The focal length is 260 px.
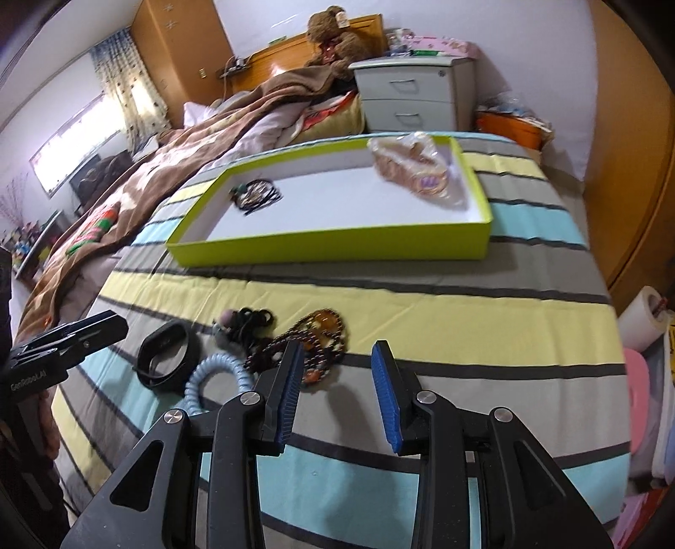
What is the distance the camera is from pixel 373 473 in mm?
99

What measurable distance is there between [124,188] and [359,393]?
4.430 feet

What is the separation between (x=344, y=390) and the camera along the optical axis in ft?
0.425

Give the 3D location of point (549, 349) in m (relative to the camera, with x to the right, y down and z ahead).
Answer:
(0.121, 0.037, 0.107)

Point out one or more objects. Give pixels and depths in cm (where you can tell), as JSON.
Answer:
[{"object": "blue spiral hair tie", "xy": [210, 373]}, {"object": "bear hair tie", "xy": [240, 323]}, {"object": "brown bead bracelet", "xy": [312, 341]}, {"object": "black band", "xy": [167, 356]}, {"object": "lime-green tray", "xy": [337, 246], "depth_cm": 17.1}]

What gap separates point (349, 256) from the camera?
17.8 cm

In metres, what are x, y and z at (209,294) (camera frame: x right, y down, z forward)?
(-0.106, 0.009, 0.200)

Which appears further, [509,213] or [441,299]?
[509,213]

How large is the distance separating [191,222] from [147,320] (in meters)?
0.114

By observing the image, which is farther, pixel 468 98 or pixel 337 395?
pixel 468 98

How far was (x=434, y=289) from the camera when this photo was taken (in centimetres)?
15.3

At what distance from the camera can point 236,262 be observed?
0.207m

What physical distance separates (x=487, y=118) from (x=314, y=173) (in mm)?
976

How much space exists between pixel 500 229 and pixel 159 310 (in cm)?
30.7

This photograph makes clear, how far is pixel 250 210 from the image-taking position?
26.4cm

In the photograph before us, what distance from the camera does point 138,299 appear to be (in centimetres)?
22.7

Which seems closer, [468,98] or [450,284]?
[450,284]

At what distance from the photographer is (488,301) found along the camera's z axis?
137 mm
